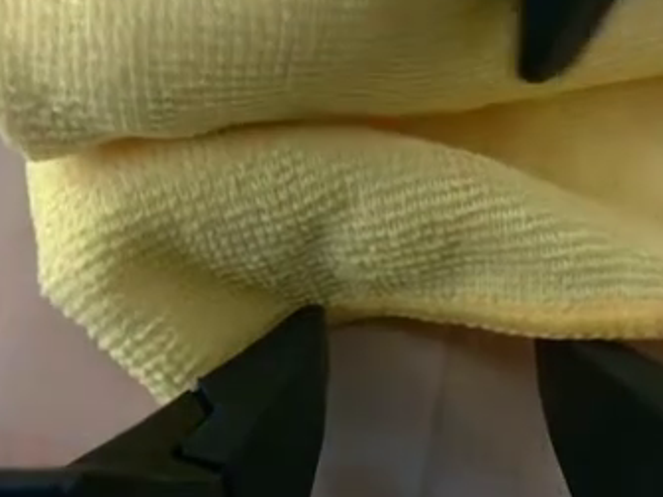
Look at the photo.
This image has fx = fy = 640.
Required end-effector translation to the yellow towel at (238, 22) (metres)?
left 0.026 m / up 0.052 m / back 0.018 m
